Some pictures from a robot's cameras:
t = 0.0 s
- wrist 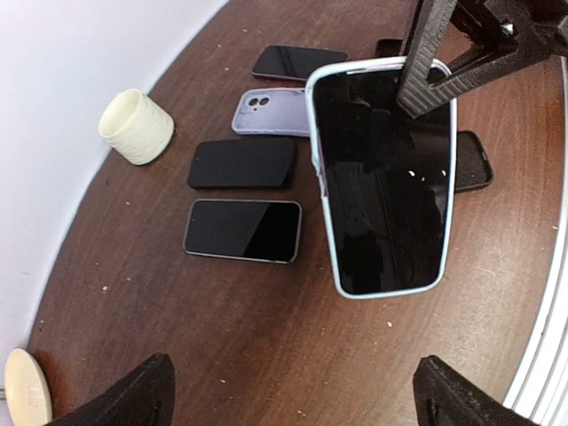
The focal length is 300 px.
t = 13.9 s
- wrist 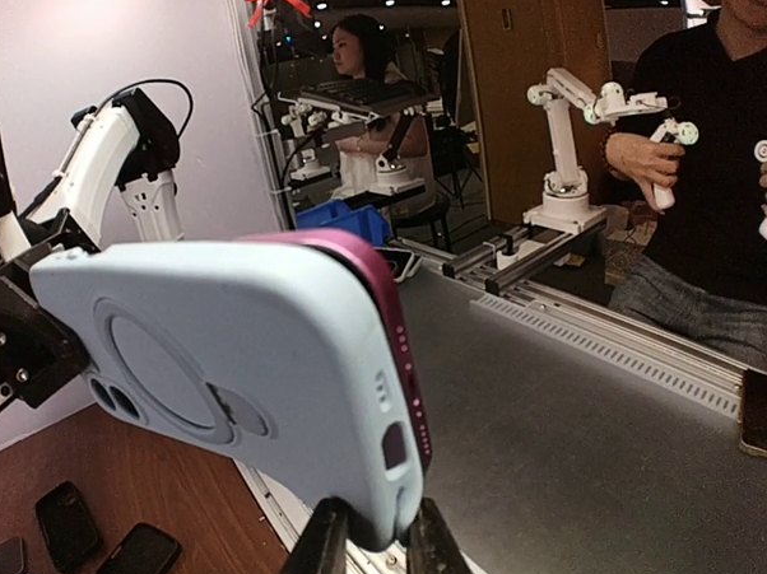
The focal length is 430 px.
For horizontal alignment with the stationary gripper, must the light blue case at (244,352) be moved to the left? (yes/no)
No
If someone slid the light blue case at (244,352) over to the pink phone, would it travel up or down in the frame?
Up
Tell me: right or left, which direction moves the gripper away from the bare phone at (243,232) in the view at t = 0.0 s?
Right
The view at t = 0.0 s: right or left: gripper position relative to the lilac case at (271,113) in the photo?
Right
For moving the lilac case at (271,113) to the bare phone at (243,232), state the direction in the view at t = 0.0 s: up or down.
Down
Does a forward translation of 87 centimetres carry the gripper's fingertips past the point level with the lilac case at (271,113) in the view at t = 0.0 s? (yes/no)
Yes
